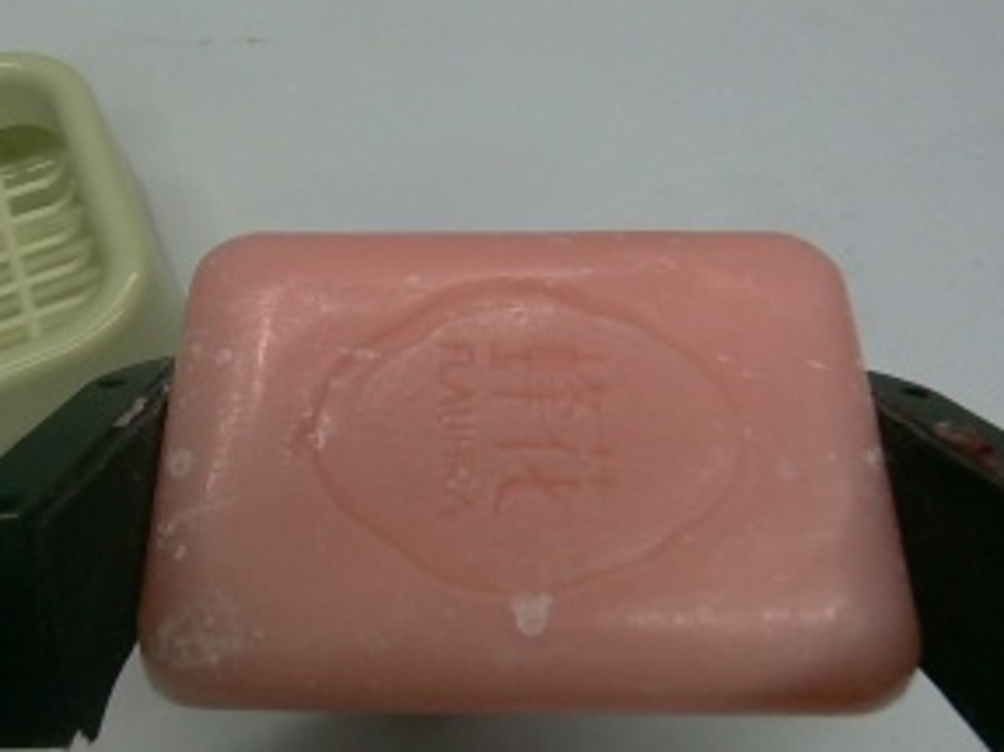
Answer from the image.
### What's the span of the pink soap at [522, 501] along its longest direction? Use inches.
2.9 in

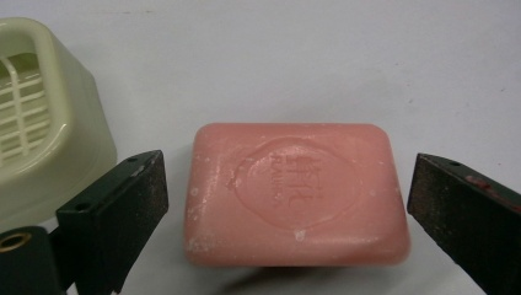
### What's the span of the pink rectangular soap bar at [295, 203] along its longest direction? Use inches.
2.9 in

